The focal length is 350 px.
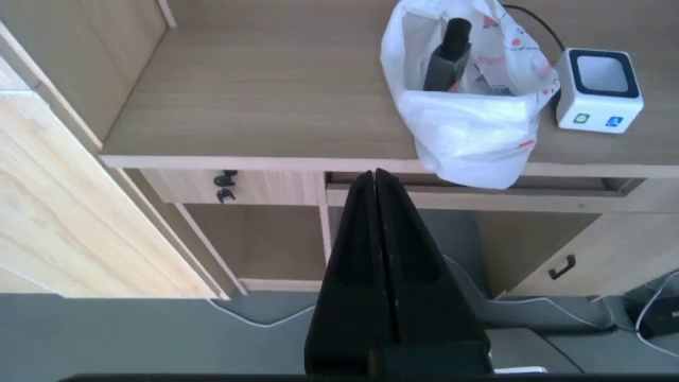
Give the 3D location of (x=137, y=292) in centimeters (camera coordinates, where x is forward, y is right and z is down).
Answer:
(96.2, -56.0, 27.5)

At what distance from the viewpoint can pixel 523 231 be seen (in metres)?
0.91

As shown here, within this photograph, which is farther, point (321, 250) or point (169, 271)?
point (321, 250)

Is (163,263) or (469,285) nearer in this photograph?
(163,263)

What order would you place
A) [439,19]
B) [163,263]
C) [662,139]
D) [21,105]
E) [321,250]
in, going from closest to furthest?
1. [21,105]
2. [662,139]
3. [439,19]
4. [163,263]
5. [321,250]

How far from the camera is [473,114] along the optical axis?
42.1 cm

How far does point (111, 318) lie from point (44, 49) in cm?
92.9

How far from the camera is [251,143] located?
50.5 cm

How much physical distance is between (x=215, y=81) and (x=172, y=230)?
0.32 m

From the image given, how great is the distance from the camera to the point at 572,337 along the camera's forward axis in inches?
40.75

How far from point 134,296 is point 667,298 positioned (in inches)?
63.37

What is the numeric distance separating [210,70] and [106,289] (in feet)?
2.35

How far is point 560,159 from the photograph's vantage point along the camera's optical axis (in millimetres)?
489

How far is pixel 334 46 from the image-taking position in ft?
2.11

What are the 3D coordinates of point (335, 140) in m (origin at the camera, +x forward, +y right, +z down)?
(0.510, -0.004, -0.078)

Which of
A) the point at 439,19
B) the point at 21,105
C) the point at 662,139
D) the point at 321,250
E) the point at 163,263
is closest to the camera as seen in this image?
the point at 21,105

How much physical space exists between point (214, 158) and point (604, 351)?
121.2 cm

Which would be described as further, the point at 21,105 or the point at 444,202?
the point at 444,202

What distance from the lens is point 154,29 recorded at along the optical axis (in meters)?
0.64

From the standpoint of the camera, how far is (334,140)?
0.51 meters

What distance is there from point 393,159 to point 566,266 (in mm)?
575

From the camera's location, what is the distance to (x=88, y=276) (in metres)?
0.87

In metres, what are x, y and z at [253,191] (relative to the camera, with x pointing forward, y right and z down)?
(0.585, -0.143, -0.004)
